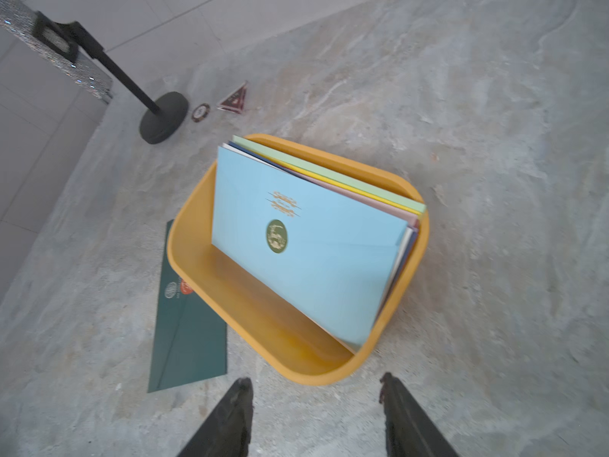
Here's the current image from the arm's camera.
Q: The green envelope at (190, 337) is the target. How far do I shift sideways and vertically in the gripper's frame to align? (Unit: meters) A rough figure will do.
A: 0.15 m left / 0.14 m down
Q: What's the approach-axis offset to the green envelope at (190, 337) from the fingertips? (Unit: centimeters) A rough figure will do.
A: 16 cm
